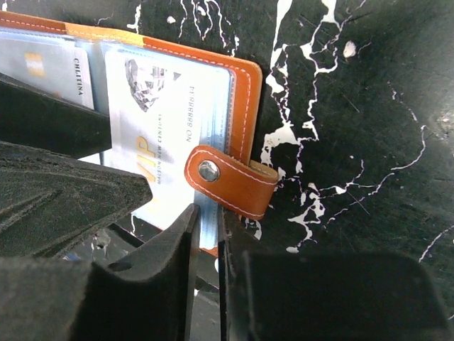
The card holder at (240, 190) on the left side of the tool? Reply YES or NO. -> NO.
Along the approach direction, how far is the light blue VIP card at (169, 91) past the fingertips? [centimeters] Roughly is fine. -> 3 cm.
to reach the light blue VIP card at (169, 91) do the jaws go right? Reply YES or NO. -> NO.
